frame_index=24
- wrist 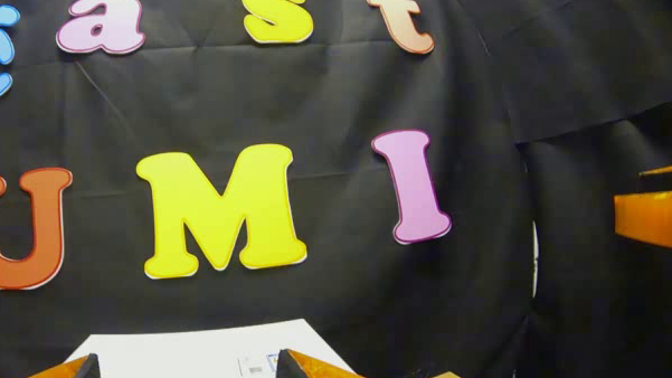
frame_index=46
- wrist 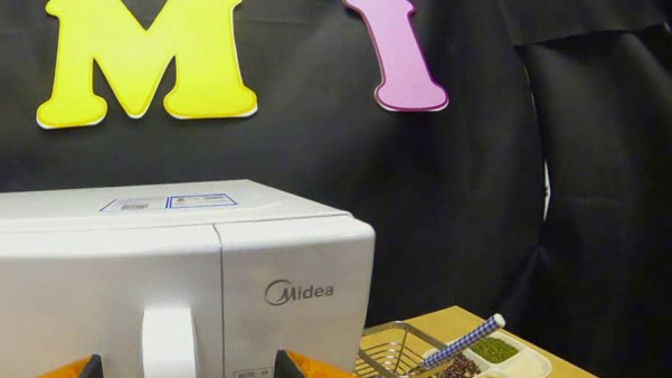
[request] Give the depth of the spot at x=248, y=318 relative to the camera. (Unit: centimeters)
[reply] Approximately 13.3 cm.
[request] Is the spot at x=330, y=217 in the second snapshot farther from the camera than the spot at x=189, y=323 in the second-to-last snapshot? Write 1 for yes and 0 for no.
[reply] 0
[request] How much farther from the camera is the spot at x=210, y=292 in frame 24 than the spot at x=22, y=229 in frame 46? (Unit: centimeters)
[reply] 53.6 cm.
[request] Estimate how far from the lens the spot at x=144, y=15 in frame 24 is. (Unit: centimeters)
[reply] Approximately 67.9 cm.
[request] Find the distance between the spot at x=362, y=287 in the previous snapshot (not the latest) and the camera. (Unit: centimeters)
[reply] Approximately 75.1 cm.
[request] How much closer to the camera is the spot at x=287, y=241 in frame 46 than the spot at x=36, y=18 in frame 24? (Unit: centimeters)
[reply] 41.6 cm.
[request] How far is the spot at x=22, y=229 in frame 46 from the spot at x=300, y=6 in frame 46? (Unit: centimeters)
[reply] Approximately 60.9 cm.
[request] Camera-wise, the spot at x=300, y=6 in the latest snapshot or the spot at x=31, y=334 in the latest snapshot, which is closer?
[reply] The spot at x=31, y=334 in the latest snapshot.
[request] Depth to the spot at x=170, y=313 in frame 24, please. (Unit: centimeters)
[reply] Approximately 60.3 cm.
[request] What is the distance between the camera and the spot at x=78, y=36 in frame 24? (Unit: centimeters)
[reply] Approximately 60.1 cm.
